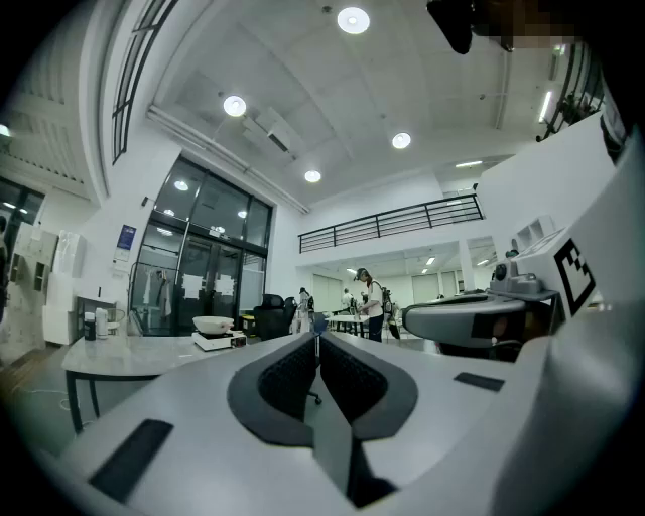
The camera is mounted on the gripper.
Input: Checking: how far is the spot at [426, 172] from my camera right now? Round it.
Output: Roughly 417 cm
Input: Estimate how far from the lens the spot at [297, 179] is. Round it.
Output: Roughly 596 cm
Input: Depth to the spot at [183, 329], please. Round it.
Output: Roughly 256 cm
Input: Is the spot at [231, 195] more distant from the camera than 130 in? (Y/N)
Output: Y
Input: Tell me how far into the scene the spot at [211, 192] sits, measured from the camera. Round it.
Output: Roughly 364 cm
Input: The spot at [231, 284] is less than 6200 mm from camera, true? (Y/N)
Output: Y
